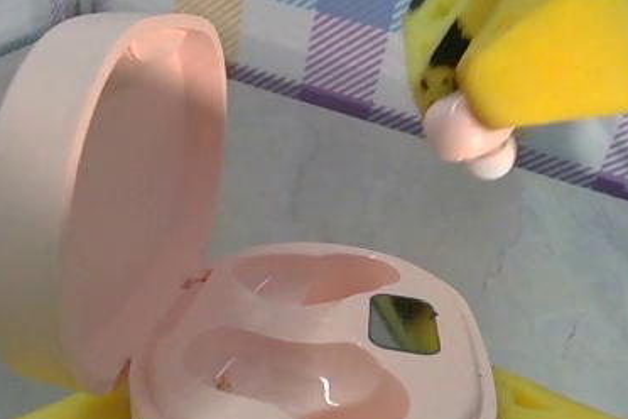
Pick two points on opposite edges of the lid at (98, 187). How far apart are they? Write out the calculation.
Real size ≈ 3.6 cm
Edge pixels: (70, 386), (123, 13)
Size in pixels = √((123 - 70)² + (386 - 13)²) = 377 px
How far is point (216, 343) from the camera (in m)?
0.073
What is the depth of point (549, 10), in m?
0.124
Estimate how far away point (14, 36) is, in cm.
74.2
